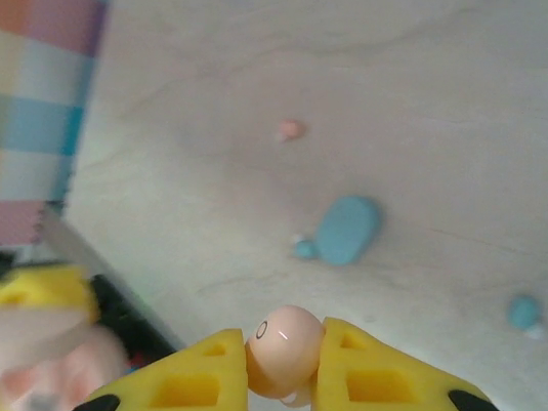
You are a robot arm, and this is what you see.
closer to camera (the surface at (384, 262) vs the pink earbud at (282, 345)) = pink earbud at (282, 345)
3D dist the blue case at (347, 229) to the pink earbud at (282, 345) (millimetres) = 245
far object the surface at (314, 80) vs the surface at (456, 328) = surface at (314, 80)
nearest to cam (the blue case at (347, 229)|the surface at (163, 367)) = surface at (163, 367)
